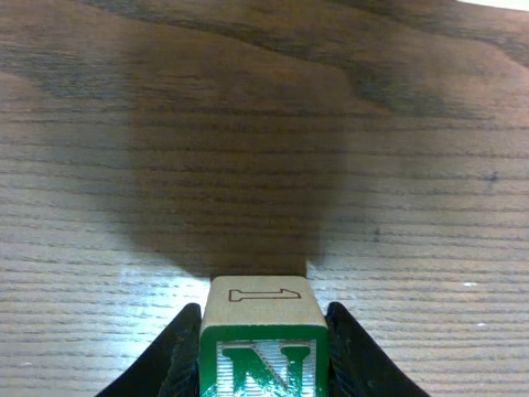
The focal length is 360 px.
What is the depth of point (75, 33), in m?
0.09
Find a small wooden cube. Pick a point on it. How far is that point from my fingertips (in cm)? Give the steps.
Where the fingertips would meet: pixel (253, 325), depth ≈ 9.5 cm
Small wooden cube: pixel (262, 358), depth ≈ 7.6 cm
Ahead = object depth - fingertip depth = 7.6 - 9.5 = -1.9 cm
Right of the fingertips ≈ 0.2 cm
Down from the fingertips ≈ 0.0 cm
Distance = sqrt(ahead^2 + right^2 + down^2) = sqrt((-1.9)^2 + 0.2^2 + 0.0^2) = 1.9 cm
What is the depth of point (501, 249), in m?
0.11
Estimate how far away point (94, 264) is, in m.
0.10
